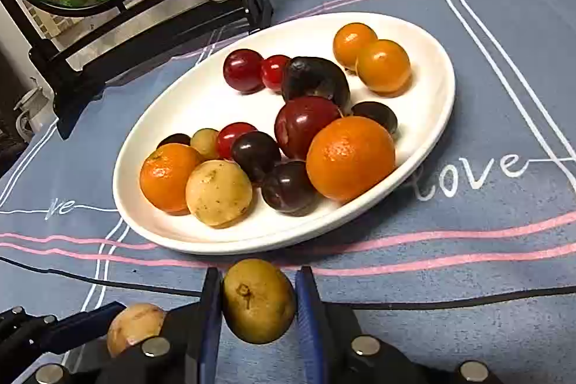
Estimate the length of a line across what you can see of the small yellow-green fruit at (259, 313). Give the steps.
Real size: about 2.9 cm
Opposite edges: (259, 259), (259, 345)
Size in pixels = 345 - 259 = 86 px
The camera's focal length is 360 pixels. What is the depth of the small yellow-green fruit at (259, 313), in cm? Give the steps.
Depth = focal length * real size / size in pixels = 360 * 2.9 / 86 = 12.1 cm
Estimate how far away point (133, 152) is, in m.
0.285
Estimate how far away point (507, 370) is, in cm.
10.2
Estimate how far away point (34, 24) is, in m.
1.093
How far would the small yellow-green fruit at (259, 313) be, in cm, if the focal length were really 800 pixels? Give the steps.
Depth = focal length * real size / size in pixels = 800 * 2.9 / 86 = 27.0 cm
